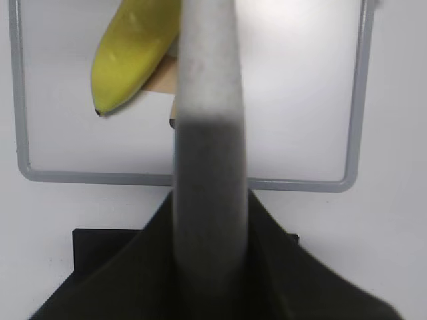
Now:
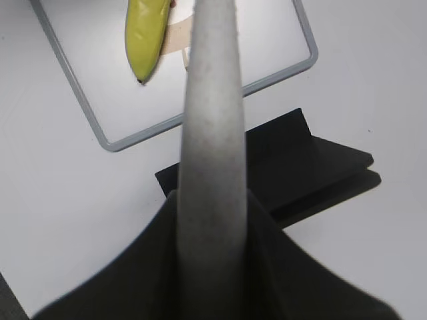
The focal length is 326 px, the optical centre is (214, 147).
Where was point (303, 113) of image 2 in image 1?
[300, 244]
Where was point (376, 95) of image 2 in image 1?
[408, 268]
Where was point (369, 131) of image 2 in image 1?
hidden
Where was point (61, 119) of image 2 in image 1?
out of view
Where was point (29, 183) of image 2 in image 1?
out of view
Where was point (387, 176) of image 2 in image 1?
out of view
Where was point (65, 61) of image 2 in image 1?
[19, 42]
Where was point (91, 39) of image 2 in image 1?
[62, 27]
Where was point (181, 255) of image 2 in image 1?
on the gripper
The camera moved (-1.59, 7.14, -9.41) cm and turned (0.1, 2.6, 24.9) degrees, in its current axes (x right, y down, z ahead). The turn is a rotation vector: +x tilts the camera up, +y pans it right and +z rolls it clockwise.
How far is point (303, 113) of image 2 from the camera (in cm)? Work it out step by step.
In image 1: (300, 244)
Lens distortion: small
Corrected for the turn = (300, 244) rotated by (-0.1, -2.6, -24.9) degrees = (317, 202)
Disparity in y = 202 - 113 = 89 px
Pixels from centre = 202 - 147 = 55 px
Depth = (focal length * move down - pixels from centre * move ahead) / disparity = (326 * 7.14 - 55 * (-9.41)) / 89 = (2327.64 - (-517.55)) / 89 = 2845.19 / 89 = 32.0 cm
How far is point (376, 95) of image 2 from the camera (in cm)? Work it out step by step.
In image 1: (408, 268)
Lens distortion: small
Corrected for the turn = (408, 268) rotated by (-0.1, -2.6, -24.9) degrees = (421, 178)
Disparity in y = 178 - 95 = 83 px
Pixels from centre = 178 - 147 = 31 px
Depth = (focal length * move down - pixels from centre * move ahead) / disparity = (326 * 7.14 - 31 * (-9.41)) / 83 = (2327.64 - (-291.71)) / 83 = 2619.35 / 83 = 31.6 cm
